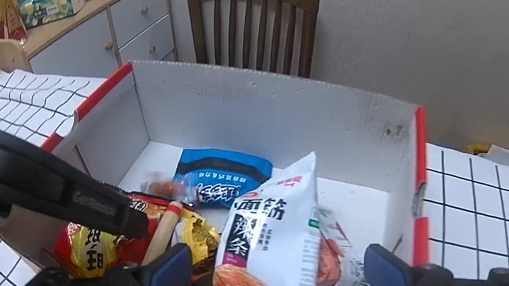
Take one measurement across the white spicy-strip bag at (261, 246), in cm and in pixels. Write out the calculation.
Physical size ~ 6.0 cm
Edge pixels: (219, 244), (318, 250)
Size in the image = sqrt((318 - 219)**2 + (250 - 244)**2) = 99 px
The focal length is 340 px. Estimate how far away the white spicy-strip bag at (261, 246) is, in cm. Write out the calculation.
Distance = focal length * physical size / size in the image = 340 * 6.0 / 99 = 20.6 cm
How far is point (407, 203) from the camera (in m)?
0.219
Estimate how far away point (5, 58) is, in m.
0.511
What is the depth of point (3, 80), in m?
0.491
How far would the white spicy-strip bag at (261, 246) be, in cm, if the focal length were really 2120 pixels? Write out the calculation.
Distance = focal length * physical size / size in the image = 2120 * 6.0 / 99 = 128.5 cm
